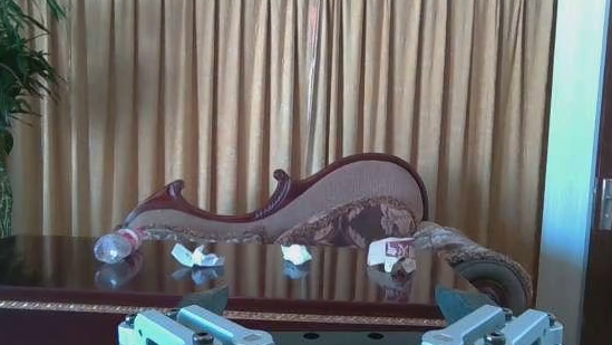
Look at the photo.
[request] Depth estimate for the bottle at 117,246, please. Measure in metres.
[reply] It's about 0.956 m away.
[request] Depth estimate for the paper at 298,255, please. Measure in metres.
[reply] It's about 1.005 m away.
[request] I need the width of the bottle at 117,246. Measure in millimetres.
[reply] Around 63 mm, I'd say.
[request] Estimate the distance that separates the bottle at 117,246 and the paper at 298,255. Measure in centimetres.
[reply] Roughly 40.0 cm.
